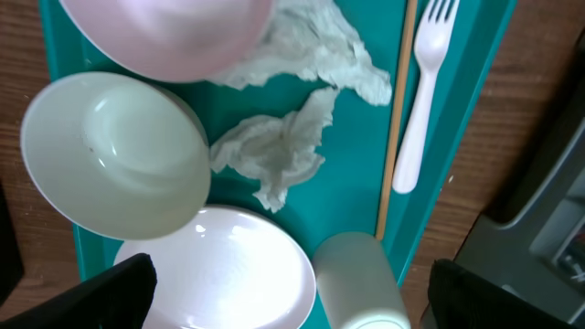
> Relative to the claw's center line in the wrist camera, how far up or down is the white plate located at (x=236, y=275), in cm?
down 15.5
> Please estimate the fingertips' distance from the teal tray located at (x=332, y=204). [cm]
17.7
> How far ahead of the fingertips, along the gripper's axis, is the white plastic fork, in cm?
15.7
